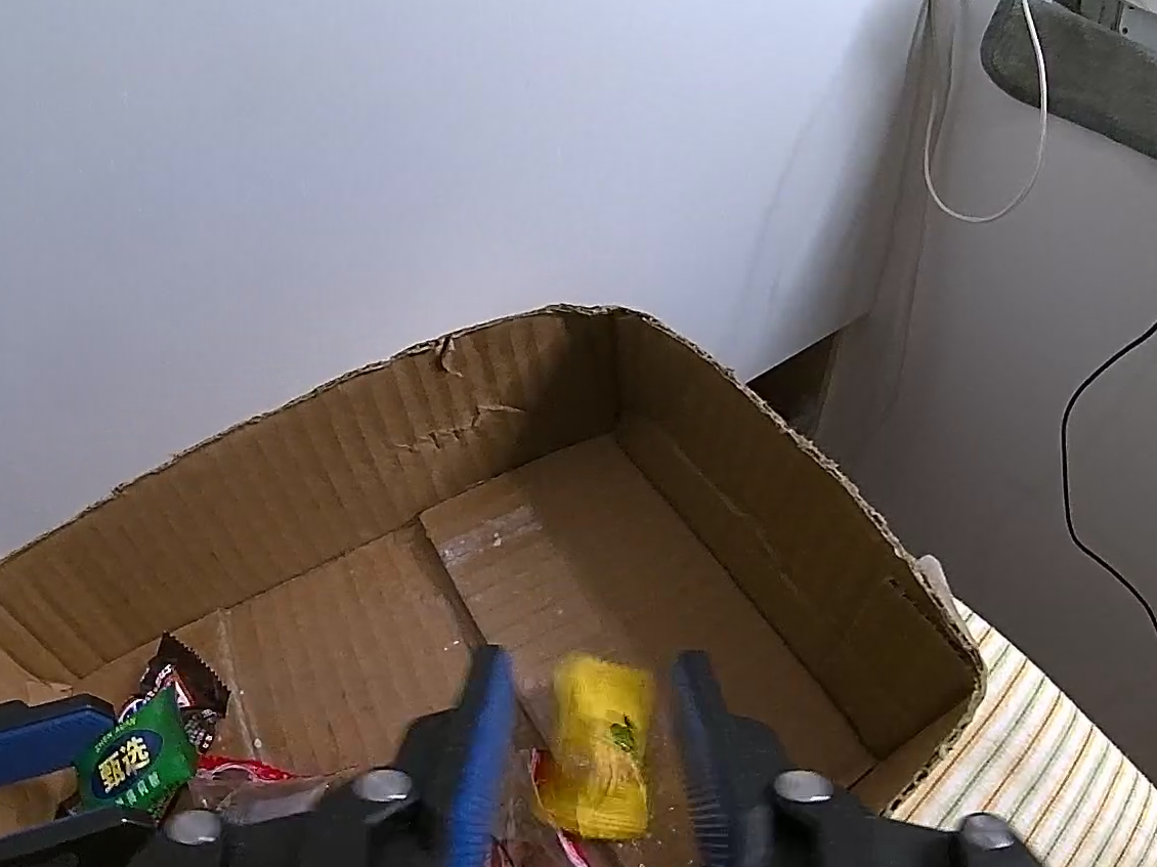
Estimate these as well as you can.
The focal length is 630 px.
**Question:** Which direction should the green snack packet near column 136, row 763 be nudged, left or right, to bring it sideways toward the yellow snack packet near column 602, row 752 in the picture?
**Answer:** Right

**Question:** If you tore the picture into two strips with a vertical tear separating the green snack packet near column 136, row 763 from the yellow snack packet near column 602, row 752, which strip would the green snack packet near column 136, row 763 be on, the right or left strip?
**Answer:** Left

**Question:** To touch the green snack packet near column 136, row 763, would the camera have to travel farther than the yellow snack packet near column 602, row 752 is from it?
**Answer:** No

